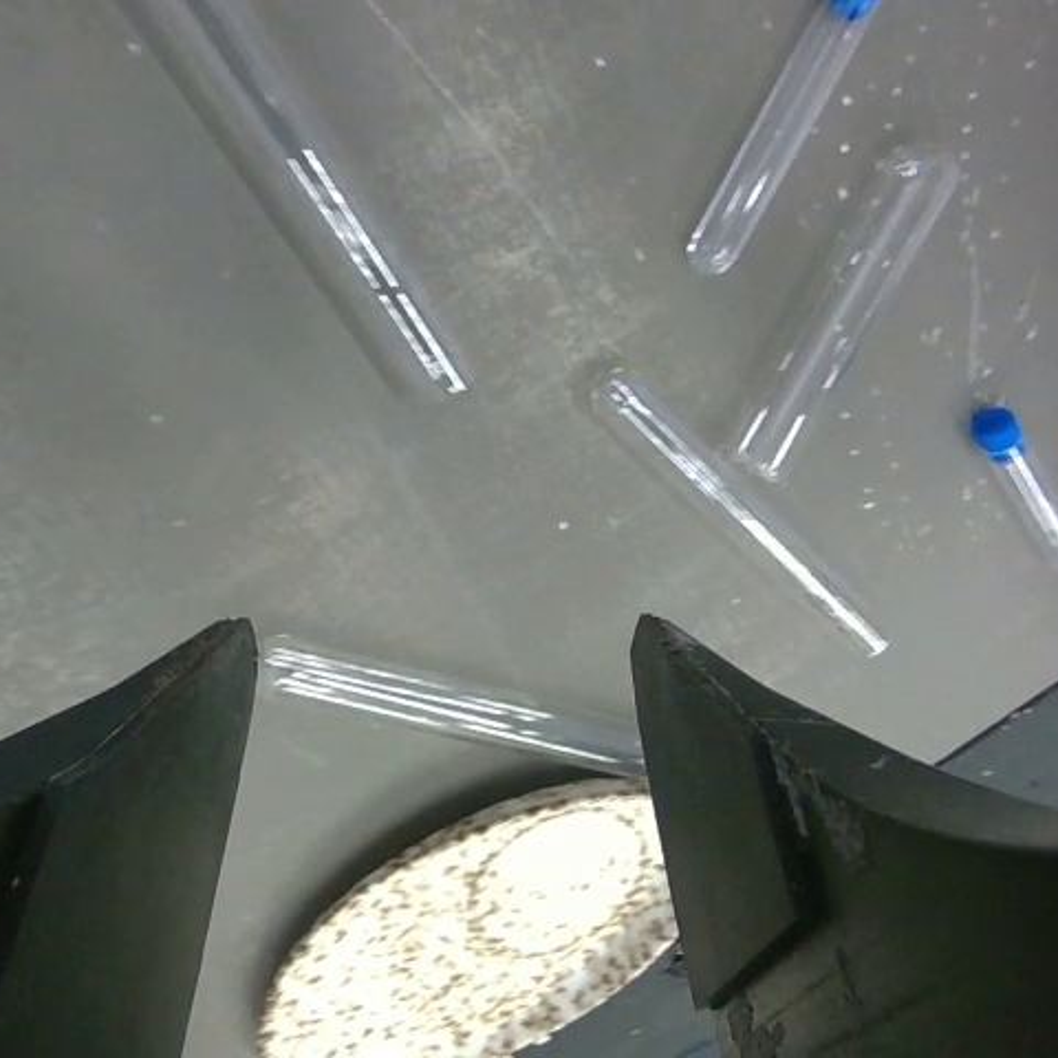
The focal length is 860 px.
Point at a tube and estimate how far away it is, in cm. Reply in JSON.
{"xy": [915, 181], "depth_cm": 24.5}
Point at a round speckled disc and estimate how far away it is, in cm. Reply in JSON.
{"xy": [508, 924], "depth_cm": 30.3}
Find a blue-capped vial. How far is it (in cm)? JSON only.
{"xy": [999, 435], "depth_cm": 27.6}
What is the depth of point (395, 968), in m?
0.295
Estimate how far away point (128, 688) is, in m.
0.109
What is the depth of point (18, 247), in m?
0.188
